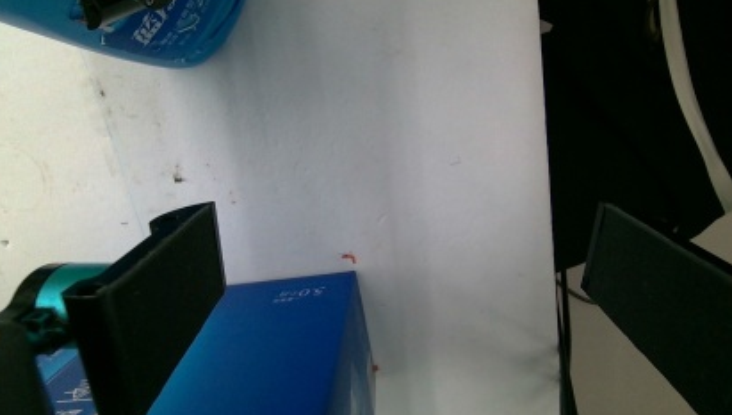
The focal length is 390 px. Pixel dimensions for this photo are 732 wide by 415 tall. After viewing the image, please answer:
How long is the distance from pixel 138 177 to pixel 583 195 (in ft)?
1.19

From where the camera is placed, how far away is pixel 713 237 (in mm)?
359

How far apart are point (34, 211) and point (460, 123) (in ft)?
1.04

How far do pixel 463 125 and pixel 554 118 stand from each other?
126mm

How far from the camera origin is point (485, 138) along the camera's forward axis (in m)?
0.26

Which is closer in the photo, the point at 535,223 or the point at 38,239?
the point at 535,223

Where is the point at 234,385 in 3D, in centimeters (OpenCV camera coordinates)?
(-6.2, 8.3, 18.0)

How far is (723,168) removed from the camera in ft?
1.08

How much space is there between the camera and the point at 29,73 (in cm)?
26.4

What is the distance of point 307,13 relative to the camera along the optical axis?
24.3 centimetres

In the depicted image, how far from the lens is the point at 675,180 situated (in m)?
0.33

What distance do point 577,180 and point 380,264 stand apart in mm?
196

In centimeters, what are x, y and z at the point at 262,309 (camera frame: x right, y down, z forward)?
(-6.6, 6.5, 24.8)

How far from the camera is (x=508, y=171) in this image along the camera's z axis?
0.26 m

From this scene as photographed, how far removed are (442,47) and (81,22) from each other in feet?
0.61

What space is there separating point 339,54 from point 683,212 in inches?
12.91

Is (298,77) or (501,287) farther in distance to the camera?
(501,287)

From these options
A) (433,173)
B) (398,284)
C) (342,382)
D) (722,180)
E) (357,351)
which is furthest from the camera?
(722,180)

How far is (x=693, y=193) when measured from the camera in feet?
1.10

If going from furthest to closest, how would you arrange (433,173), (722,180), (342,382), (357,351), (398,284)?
1. (722,180)
2. (398,284)
3. (433,173)
4. (357,351)
5. (342,382)

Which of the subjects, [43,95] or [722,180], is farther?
[722,180]

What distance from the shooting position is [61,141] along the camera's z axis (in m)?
0.28

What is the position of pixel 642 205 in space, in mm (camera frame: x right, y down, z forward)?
(244, -2, 337)
